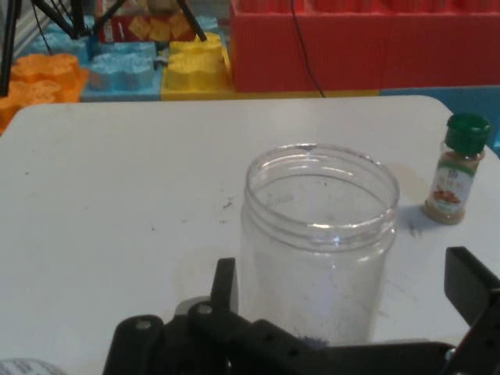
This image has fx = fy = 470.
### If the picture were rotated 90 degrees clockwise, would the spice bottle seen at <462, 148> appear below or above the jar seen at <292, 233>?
below

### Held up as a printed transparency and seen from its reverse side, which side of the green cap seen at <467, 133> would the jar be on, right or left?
right

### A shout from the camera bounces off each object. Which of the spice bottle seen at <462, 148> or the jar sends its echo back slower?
the spice bottle

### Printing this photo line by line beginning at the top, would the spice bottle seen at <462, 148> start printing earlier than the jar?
yes

